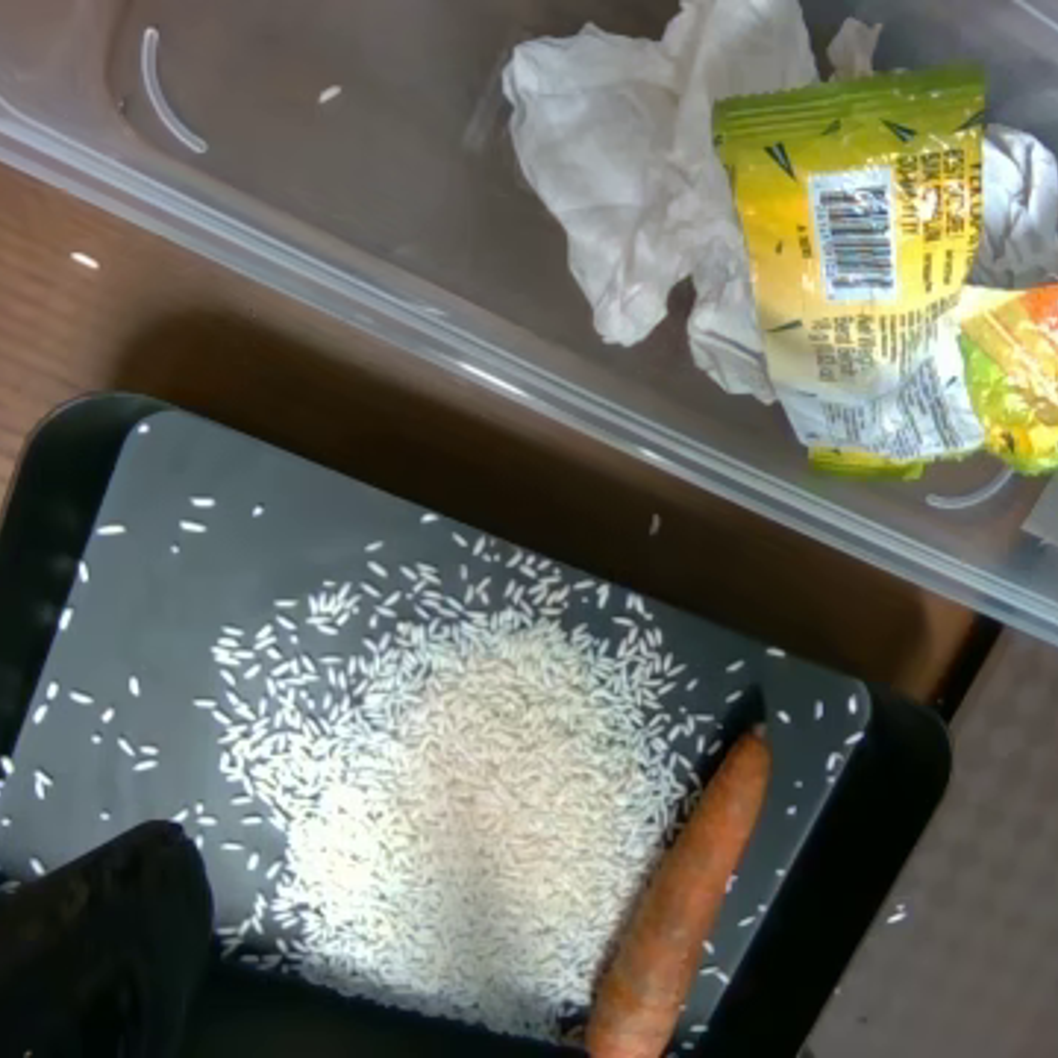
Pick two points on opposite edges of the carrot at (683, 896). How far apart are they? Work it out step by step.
Actual size ≈ 2.4 cm
Edges: (650, 883), (718, 910)
Size in the image = sqrt((718 - 650)^2 + (910 - 883)^2) = 73 px
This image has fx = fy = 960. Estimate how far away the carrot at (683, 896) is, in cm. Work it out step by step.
Depth = focal length * actual size / size in the image = 960 * 2.4 / 73 = 31.6 cm
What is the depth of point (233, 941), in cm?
30.8
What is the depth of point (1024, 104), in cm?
25.8
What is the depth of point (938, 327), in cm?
24.7
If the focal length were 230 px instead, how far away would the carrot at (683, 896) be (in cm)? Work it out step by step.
Depth = focal length * actual size / size in the image = 230 * 2.4 / 73 = 7.6 cm
